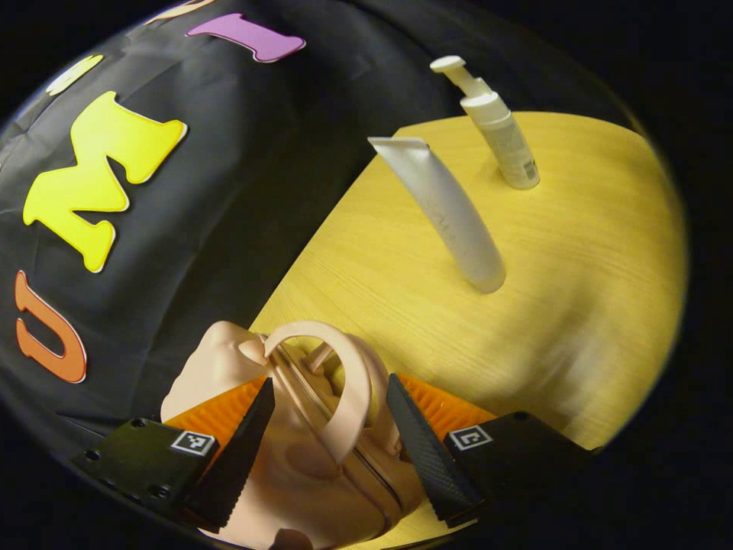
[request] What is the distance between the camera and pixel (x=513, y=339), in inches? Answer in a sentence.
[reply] Relative to the camera, pixel (x=513, y=339) sits at a depth of 6.7 in.
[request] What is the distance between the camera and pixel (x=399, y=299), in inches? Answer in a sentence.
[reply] Relative to the camera, pixel (x=399, y=299) sits at a depth of 10.7 in.
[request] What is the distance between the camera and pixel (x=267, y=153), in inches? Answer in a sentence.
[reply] Relative to the camera, pixel (x=267, y=153) sits at a depth of 14.9 in.
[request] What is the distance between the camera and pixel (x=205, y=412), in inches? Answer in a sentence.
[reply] Relative to the camera, pixel (x=205, y=412) sits at a depth of 2.9 in.
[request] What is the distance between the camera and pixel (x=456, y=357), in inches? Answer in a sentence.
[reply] Relative to the camera, pixel (x=456, y=357) sits at a depth of 7.7 in.
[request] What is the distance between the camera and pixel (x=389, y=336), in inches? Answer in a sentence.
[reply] Relative to the camera, pixel (x=389, y=336) sits at a depth of 10.0 in.
